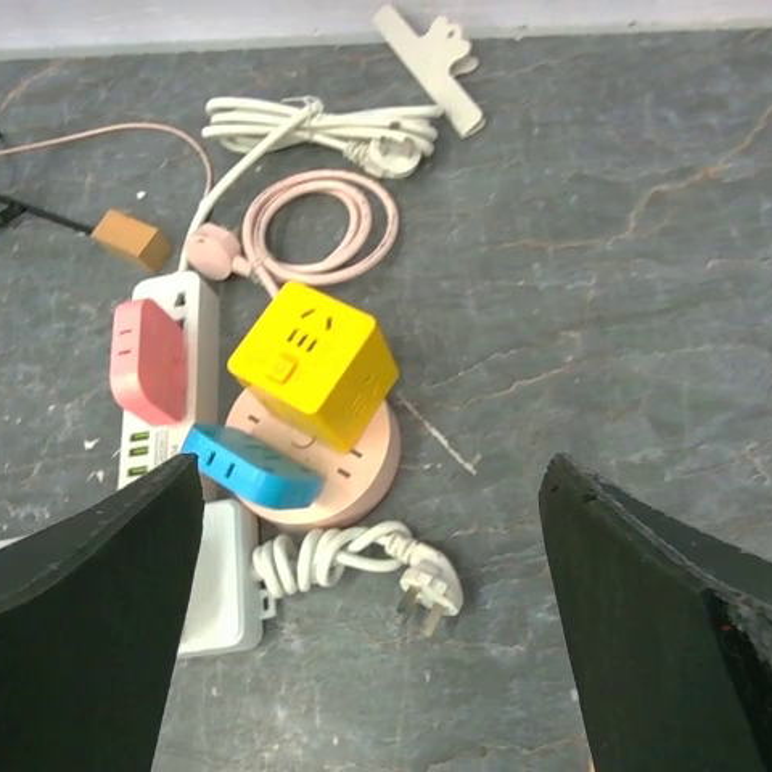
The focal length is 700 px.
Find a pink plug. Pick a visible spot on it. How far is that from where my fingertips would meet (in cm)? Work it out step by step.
Where the fingertips would meet: at (370, 466), depth ≈ 15.0 cm
Pink plug: at (147, 333), depth ≈ 38.5 cm
Ahead = object depth - fingertip depth = 38.5 - 15.0 = 23.5 cm
Right of the fingertips ≈ -12.6 cm
Down from the fingertips ≈ -4.7 cm
Total distance = √(ahead² + right² + down²) = √(23.5² + (-12.6)² + (-4.7)²) = 27.1 cm
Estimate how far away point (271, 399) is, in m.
0.36
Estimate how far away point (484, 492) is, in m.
0.39
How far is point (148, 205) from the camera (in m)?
0.53
